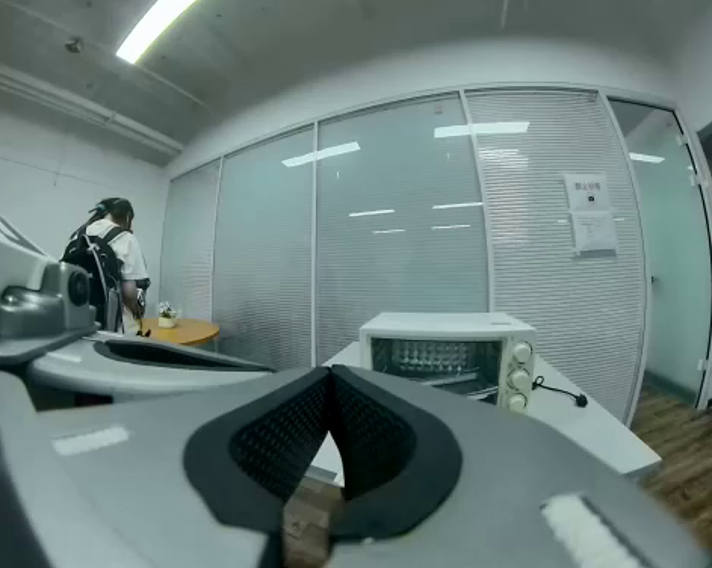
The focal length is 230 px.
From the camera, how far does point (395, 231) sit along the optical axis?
1338mm

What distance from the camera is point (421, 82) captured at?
122.6 centimetres

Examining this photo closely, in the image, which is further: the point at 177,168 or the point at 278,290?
the point at 177,168

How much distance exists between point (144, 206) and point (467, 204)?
3.33 m

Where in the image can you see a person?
(126, 245)

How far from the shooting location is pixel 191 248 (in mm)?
1982

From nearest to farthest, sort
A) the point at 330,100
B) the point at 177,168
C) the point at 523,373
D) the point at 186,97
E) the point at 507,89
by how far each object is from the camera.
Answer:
the point at 523,373
the point at 507,89
the point at 330,100
the point at 186,97
the point at 177,168

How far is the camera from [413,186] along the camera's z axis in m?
1.29

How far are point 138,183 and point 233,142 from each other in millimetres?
1463

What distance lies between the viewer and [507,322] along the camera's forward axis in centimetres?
52.3

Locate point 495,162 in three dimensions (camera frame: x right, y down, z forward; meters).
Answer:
(0.834, -0.686, 1.127)

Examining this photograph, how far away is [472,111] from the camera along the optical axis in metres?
1.14

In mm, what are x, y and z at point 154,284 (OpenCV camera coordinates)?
(-2415, 75, 2167)

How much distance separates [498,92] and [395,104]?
0.71 metres

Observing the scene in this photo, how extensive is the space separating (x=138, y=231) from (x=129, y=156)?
98.4cm

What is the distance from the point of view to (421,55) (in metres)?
1.20

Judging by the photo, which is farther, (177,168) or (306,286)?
(177,168)

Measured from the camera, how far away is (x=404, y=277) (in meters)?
1.33
